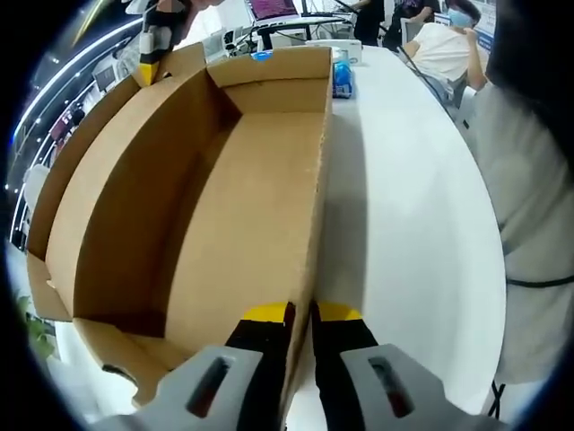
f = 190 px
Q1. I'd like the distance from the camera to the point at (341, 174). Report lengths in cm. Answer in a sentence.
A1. I'd say 16.7 cm.

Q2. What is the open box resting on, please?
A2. A white tabletop

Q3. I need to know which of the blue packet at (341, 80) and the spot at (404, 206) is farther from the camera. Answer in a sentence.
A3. The blue packet lies farther out.

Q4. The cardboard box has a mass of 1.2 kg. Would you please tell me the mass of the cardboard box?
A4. The cardboard box has a mass of 1.2 kg.

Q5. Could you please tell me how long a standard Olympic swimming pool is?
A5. A standard Olympic swimming pool is 50 metres long.

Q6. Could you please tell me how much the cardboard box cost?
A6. Can't tell from the photo

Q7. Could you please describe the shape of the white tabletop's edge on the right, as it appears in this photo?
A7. It appears as a smooth, outward-bowing curve.

